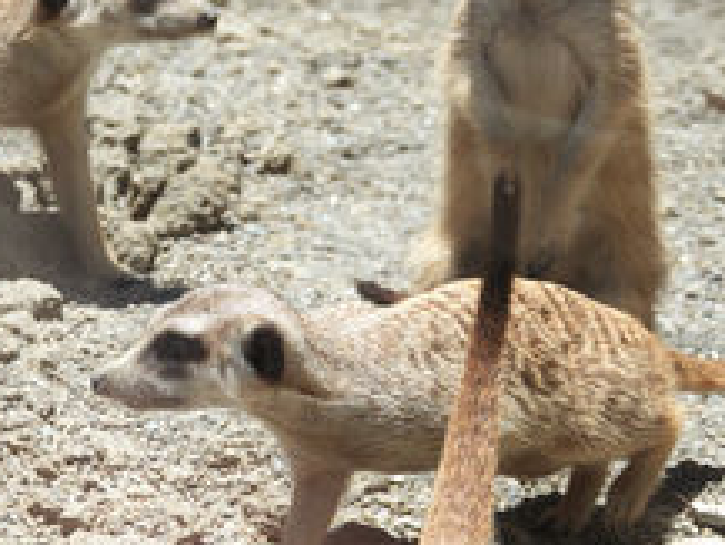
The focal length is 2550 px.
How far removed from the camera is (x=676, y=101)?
5821 millimetres

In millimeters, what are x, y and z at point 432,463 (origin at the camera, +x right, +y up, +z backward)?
(102, -277, -3729)

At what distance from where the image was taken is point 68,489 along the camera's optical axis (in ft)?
12.5

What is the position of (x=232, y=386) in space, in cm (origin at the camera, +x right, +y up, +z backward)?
(-18, -16, -355)

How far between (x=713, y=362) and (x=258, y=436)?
74 cm

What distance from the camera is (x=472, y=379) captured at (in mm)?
3184

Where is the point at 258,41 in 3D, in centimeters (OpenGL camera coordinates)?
(-24, 53, -591)

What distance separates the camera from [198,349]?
3.54 meters

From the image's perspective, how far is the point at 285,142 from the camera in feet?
17.6

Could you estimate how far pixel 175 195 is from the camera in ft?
16.6

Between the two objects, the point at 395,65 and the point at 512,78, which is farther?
the point at 395,65

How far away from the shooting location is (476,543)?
3.13 meters

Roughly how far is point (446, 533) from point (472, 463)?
98mm

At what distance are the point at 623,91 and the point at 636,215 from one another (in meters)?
0.23

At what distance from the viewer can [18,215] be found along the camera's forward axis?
5183 mm

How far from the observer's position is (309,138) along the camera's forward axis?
17.9 ft

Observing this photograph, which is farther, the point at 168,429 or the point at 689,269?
the point at 689,269

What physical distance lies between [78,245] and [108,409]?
2.74ft

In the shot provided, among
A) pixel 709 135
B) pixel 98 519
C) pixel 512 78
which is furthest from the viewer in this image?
pixel 709 135

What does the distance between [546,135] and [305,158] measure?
0.74m

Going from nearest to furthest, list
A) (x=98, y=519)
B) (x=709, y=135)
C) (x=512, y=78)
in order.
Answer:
(x=98, y=519) → (x=512, y=78) → (x=709, y=135)

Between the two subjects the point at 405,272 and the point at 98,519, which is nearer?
the point at 98,519

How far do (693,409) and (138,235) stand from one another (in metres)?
1.21
